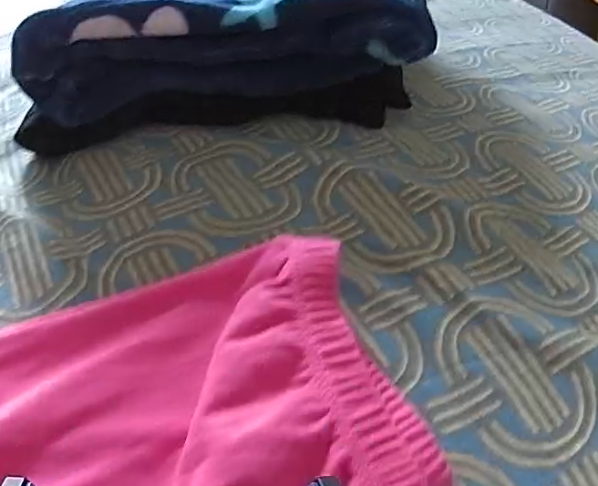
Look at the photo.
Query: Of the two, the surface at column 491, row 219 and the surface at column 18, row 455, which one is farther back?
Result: the surface at column 491, row 219
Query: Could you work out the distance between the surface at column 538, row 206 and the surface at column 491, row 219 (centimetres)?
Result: 3.9 cm
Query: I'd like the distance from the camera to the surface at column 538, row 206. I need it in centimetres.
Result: 32.2 cm
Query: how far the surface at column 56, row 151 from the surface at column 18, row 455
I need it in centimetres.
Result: 23.3 cm
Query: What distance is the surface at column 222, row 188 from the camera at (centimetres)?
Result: 32.5 cm
